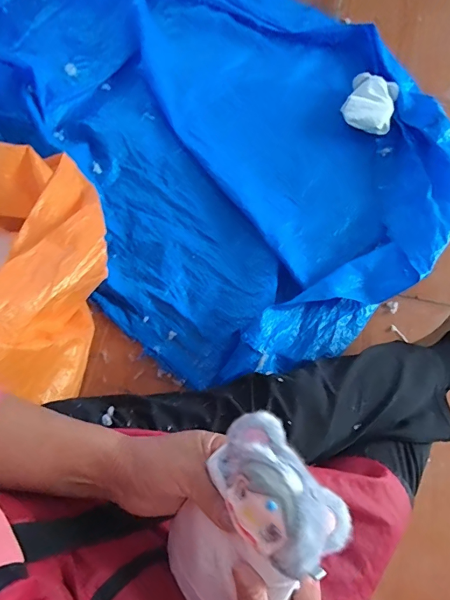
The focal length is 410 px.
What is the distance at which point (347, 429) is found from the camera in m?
0.546

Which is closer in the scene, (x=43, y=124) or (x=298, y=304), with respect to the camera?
(x=298, y=304)

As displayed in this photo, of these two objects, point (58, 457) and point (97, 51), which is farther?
point (97, 51)

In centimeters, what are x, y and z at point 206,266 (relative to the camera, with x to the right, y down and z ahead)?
(-3.9, -7.2, 92.1)

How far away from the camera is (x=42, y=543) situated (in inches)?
12.02

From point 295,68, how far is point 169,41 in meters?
0.347

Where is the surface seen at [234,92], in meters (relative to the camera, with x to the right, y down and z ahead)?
(0.026, -0.549, 1.124)

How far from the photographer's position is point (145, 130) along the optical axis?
107.1 cm

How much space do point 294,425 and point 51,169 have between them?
0.599m

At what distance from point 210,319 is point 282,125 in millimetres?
571

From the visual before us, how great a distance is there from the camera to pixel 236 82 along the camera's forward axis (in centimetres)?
113.4

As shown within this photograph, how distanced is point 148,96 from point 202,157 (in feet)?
0.822

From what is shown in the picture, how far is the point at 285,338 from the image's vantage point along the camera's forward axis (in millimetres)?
786

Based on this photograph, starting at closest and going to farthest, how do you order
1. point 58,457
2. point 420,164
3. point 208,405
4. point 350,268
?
1. point 58,457
2. point 208,405
3. point 350,268
4. point 420,164

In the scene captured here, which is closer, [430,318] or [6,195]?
[6,195]

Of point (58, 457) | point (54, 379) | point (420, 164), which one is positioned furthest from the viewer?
point (420, 164)

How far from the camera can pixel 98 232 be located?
0.679 m

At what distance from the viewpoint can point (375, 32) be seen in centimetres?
111.3

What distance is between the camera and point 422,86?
112.6 cm

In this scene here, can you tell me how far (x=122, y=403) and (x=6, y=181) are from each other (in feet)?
1.517

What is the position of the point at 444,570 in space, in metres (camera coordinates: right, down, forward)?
(0.387, 0.477, 0.690)

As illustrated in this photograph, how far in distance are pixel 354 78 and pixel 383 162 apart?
23.6 centimetres

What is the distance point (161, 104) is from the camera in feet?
3.614
